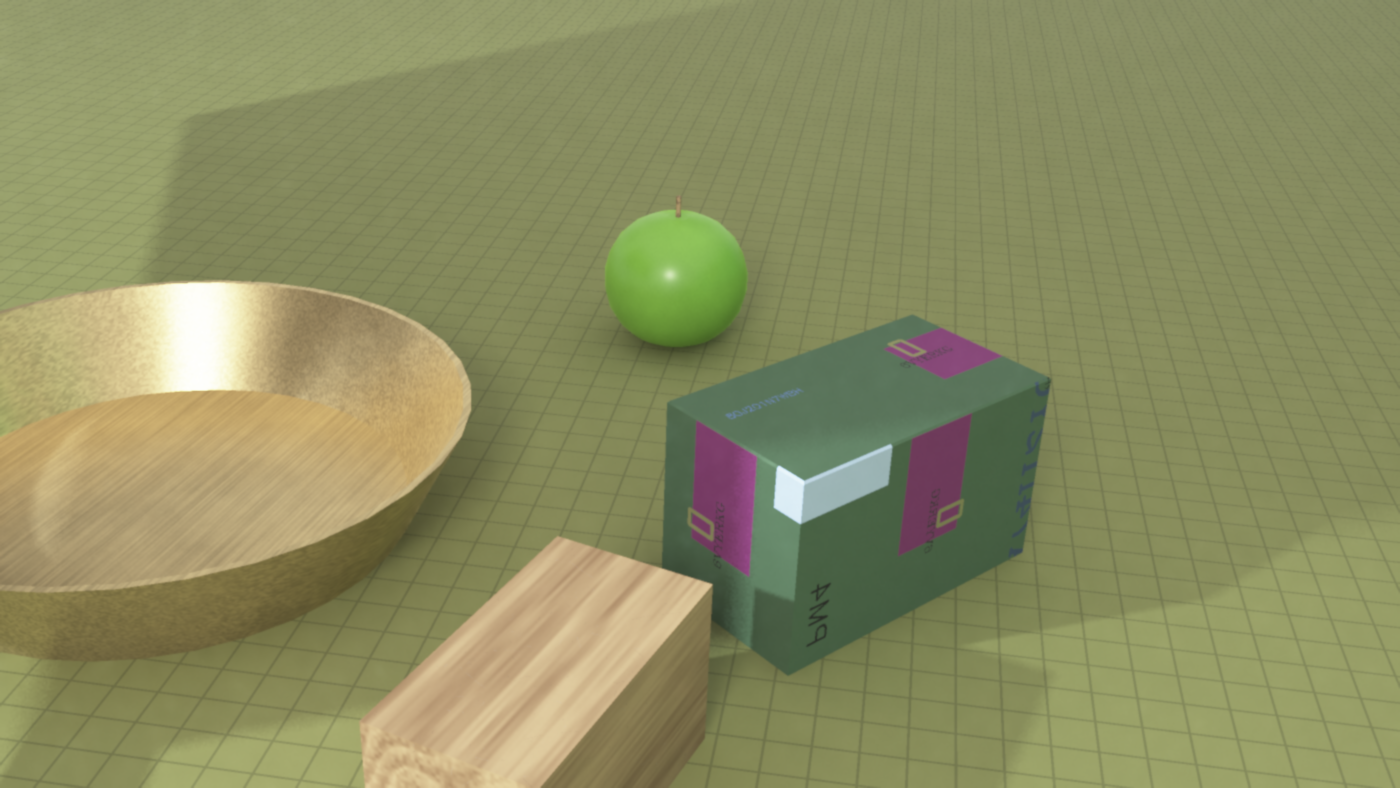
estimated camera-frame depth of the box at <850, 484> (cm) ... 49
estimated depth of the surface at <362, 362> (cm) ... 65
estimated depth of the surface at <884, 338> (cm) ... 57
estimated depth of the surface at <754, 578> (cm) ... 50
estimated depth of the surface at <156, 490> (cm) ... 59
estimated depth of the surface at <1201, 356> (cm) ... 74
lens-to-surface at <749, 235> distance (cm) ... 86
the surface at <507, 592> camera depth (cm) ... 44
